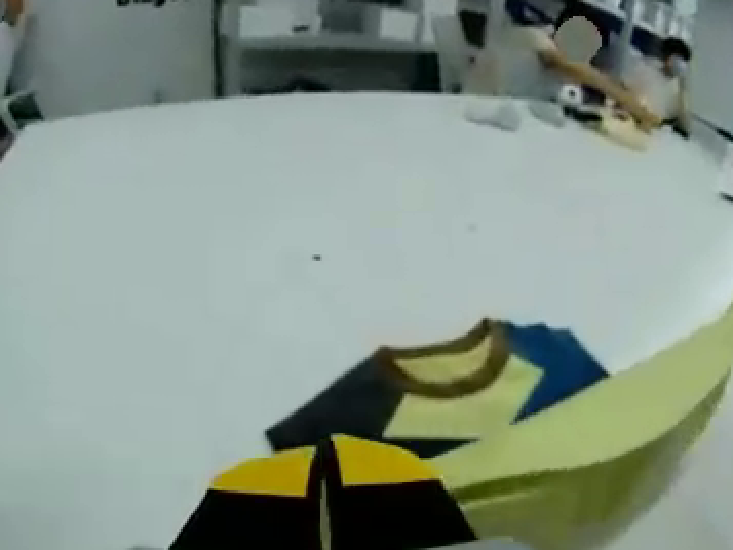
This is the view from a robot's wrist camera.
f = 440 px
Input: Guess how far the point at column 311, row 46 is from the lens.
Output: 72.9 inches
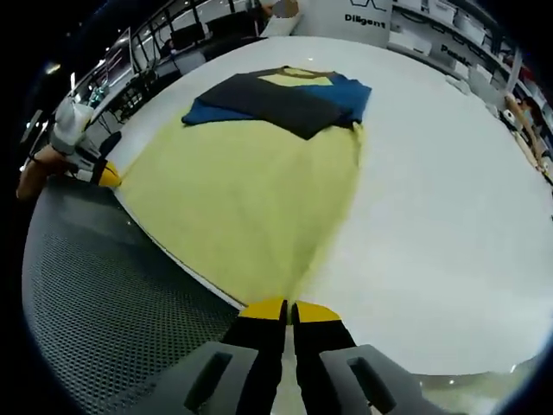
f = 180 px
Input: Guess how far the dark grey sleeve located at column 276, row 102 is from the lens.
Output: 9.8 inches
